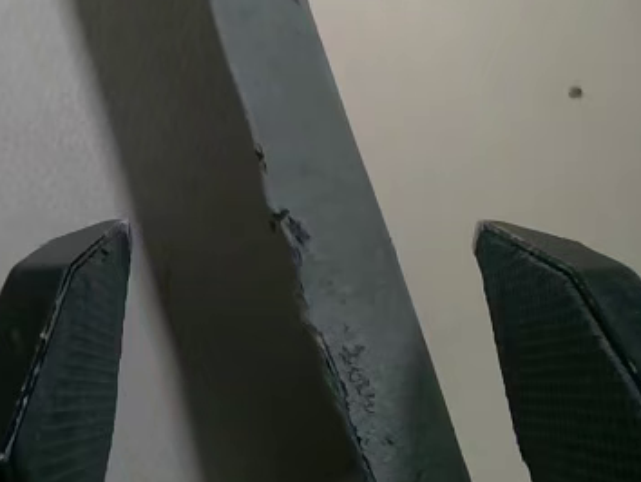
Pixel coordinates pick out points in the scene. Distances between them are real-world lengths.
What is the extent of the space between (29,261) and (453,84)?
0.255 feet

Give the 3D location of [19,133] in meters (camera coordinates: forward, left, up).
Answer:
(0.099, 0.044, 0.016)

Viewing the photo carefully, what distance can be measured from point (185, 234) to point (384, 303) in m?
0.032

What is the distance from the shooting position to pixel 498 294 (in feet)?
0.337

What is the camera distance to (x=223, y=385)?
101 millimetres

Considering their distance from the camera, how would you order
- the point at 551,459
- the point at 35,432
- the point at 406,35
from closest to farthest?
the point at 35,432
the point at 551,459
the point at 406,35

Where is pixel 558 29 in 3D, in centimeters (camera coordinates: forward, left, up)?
(13.6, -4.4, 3.9)

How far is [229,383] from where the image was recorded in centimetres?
10.1

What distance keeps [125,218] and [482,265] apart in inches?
2.06

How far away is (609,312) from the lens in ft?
0.254

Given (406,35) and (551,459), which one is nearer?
(551,459)

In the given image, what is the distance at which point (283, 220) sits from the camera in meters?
0.082

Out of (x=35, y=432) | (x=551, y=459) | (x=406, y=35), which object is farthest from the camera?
(x=406, y=35)

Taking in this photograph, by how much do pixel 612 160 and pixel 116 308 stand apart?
0.302ft

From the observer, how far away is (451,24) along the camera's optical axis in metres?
0.129

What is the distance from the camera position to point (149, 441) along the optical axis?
9.7cm

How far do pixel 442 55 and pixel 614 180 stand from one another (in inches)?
1.51

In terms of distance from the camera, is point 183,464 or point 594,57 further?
point 594,57

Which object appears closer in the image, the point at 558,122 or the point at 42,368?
the point at 42,368

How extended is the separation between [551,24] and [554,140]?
0.023 m

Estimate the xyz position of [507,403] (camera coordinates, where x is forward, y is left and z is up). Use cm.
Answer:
(11.1, -2.7, -2.3)

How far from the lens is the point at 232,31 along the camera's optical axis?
0.283ft

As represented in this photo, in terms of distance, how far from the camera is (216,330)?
0.332 ft
